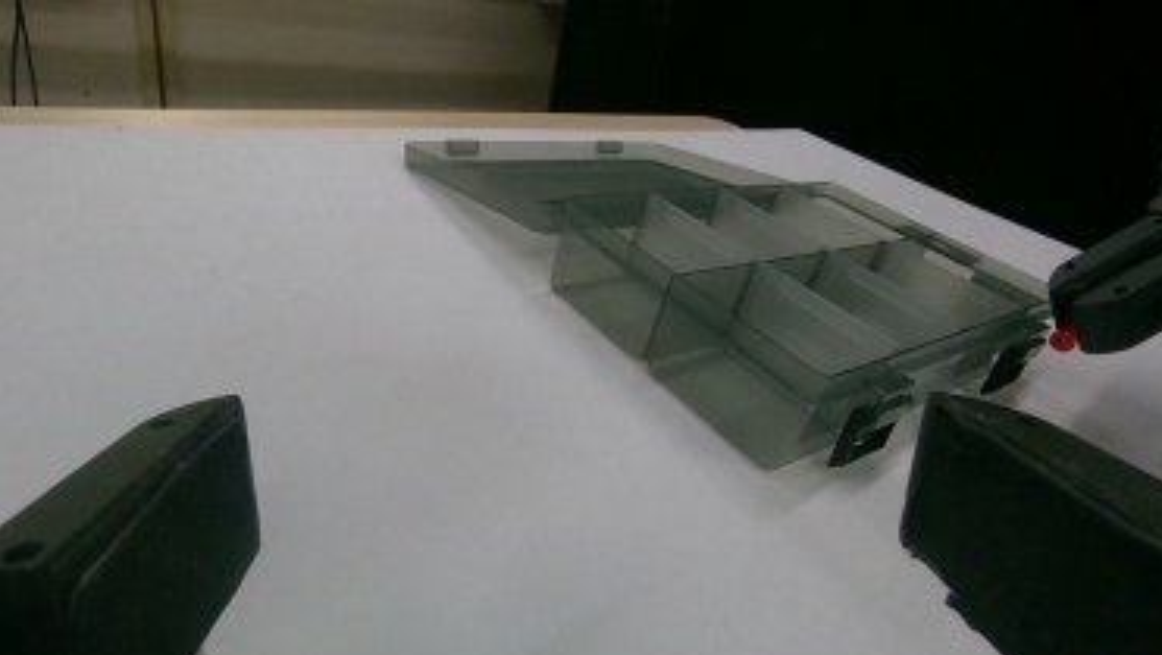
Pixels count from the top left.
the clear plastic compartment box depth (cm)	25.2
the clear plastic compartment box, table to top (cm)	4.2
